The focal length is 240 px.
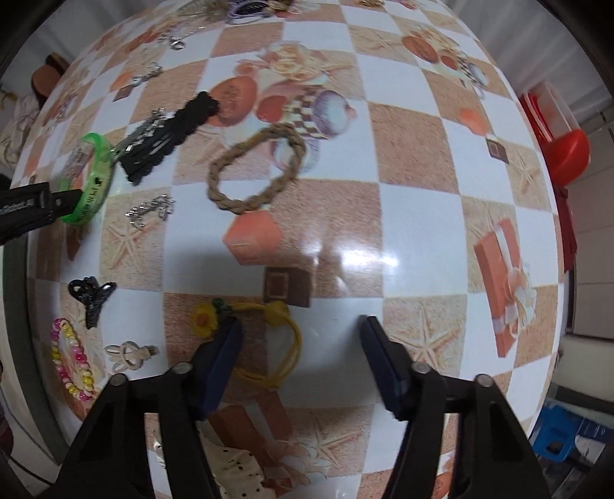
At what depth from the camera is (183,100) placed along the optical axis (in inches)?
5.32

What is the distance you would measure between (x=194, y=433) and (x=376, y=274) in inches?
4.46

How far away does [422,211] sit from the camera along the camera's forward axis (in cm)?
12.9

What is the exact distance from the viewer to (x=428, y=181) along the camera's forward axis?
0.428 ft

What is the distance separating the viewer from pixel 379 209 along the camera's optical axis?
0.422 ft

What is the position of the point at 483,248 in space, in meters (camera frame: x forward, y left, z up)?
(0.127, -0.126, 0.009)

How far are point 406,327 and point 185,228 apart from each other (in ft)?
0.47

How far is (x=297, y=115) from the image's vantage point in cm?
13.3

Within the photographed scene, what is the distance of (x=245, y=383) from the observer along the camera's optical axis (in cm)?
12.1

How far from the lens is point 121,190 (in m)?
0.13

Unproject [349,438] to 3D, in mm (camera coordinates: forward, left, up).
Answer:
(118, -31, -113)

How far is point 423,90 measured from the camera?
0.14m

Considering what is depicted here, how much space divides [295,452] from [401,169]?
194mm
